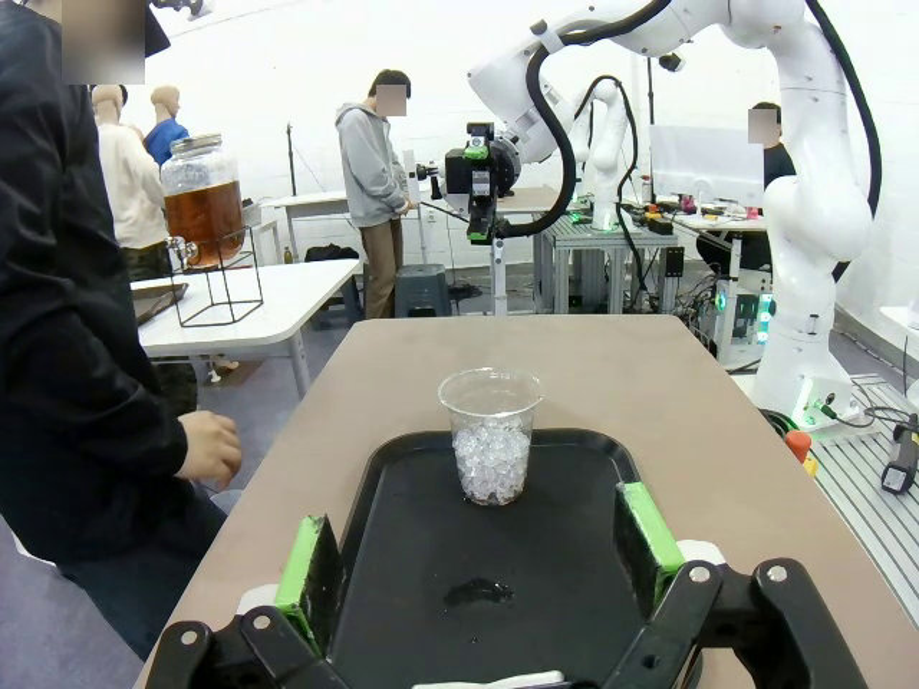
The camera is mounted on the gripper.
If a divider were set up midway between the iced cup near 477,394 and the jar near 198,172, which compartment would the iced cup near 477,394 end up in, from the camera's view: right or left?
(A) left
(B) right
B
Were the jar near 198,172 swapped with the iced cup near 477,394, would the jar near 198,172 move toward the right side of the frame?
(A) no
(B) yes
B
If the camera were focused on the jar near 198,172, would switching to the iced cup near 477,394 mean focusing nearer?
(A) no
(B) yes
B
